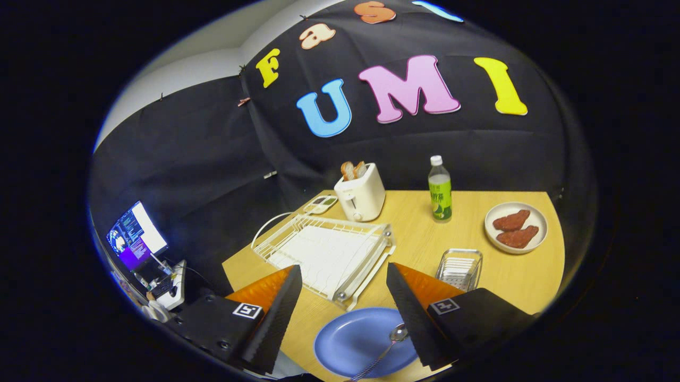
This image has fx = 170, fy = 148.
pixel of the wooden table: (415, 239)
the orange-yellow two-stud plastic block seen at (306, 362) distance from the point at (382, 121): orange-yellow two-stud plastic block not visible
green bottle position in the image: (440, 191)
